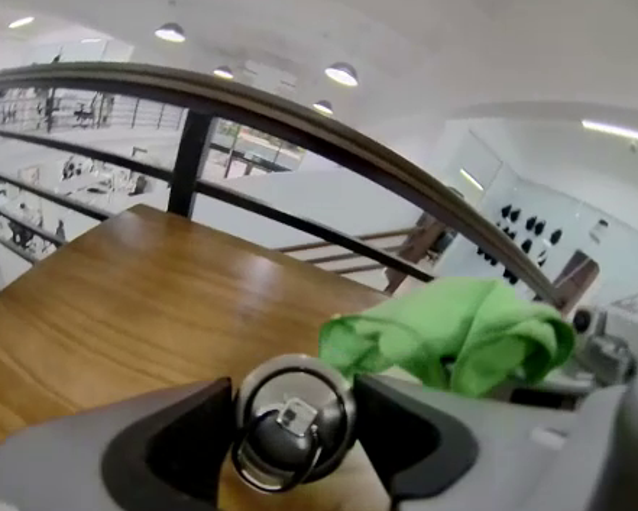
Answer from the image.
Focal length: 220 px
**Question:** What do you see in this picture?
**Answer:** A gripper holds a round metallic object over a wooden table with a crumpled green cloth on it, beside a dark railing overlooking a bright indoor space.

**Question:** What is the distance between the camera and the spot at pixel [104, 246]? Answer in millimeters.
**Answer:** 232 mm

**Question:** Which is further off, the spot at pixel [491, 267] or the spot at pixel [236, 332]?
**Answer:** The spot at pixel [491, 267]

**Question:** Depth reading at the spot at pixel [271, 196]? Answer in millimeters.
**Answer:** 1923 mm

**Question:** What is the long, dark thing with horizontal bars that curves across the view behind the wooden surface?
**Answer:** A railing

**Question:** the depth at the silver metal drink container located at [291, 417]? Answer in millimeters.
**Answer:** 85 mm

